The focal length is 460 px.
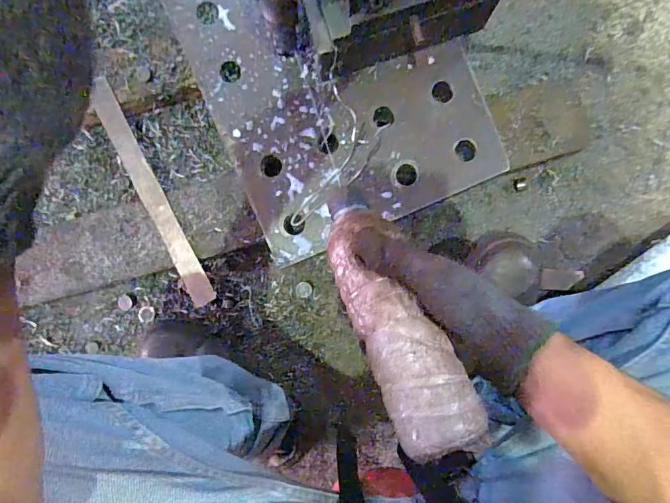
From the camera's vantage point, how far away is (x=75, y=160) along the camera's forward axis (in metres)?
0.650

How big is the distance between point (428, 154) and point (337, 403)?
0.356 m

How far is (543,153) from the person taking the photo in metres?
0.612

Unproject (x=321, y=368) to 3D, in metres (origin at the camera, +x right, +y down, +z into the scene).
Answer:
(-0.021, 0.170, 0.645)

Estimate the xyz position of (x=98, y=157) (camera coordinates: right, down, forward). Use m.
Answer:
(-0.331, -0.128, 0.654)

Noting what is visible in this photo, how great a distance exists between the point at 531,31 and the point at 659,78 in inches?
7.52

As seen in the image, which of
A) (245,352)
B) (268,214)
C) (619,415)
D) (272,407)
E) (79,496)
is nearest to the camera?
(79,496)

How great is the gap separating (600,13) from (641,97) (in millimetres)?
128

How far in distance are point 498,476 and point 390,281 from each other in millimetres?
184

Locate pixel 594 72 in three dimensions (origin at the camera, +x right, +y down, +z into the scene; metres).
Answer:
(0.357, -0.243, 0.670)

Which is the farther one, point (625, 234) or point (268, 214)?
point (625, 234)

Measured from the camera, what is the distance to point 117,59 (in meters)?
0.608

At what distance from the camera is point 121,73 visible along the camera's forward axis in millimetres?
610

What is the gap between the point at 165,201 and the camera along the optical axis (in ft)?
1.998

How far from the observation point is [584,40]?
67.8 cm

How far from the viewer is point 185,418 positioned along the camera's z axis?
0.367m

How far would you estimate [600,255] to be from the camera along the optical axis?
2.143ft

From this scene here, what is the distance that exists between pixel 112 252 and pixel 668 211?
2.497ft

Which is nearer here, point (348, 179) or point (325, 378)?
point (348, 179)

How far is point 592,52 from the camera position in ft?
2.214

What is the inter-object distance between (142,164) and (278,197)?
0.627 feet

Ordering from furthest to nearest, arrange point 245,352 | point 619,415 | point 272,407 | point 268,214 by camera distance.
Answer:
point 245,352 → point 268,214 → point 272,407 → point 619,415

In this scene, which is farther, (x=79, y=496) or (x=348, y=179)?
(x=348, y=179)
